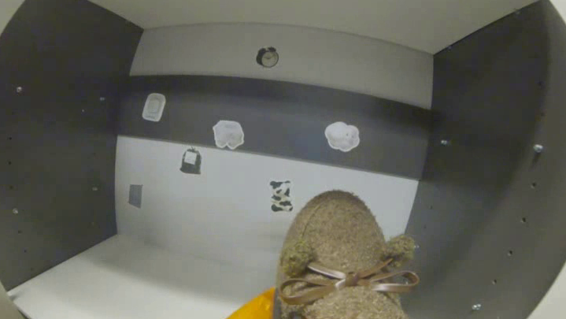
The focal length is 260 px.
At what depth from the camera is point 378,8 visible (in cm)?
24.3

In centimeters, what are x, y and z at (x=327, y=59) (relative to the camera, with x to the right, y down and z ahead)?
(6.4, -16.5, 33.7)

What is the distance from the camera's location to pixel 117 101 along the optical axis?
349mm

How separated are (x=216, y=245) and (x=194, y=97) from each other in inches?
10.18

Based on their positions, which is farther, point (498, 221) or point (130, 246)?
point (130, 246)

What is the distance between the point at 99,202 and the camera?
333mm

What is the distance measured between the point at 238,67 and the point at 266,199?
0.222 metres

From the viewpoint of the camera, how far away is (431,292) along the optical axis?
21.8 cm

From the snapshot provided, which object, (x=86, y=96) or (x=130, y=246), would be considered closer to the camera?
(x=86, y=96)

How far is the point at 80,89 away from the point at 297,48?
1.040 ft

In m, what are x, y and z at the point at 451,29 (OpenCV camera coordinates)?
(0.211, -0.196, 0.231)

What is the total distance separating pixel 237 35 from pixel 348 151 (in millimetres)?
260

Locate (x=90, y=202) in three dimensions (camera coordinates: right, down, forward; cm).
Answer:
(-30.4, 6.8, 30.9)

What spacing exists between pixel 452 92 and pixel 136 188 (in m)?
0.498

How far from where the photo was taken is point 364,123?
337mm

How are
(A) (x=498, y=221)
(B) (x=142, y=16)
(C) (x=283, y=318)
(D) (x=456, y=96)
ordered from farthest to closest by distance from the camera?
(B) (x=142, y=16) → (D) (x=456, y=96) → (A) (x=498, y=221) → (C) (x=283, y=318)

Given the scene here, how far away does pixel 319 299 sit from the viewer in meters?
0.101

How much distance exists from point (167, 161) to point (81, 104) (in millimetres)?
172

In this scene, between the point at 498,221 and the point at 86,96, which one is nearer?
the point at 498,221

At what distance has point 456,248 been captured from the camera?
0.675 ft

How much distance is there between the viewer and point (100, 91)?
0.992ft

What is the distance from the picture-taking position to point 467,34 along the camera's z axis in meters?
0.223

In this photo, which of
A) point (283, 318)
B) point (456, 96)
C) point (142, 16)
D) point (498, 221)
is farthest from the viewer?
point (142, 16)
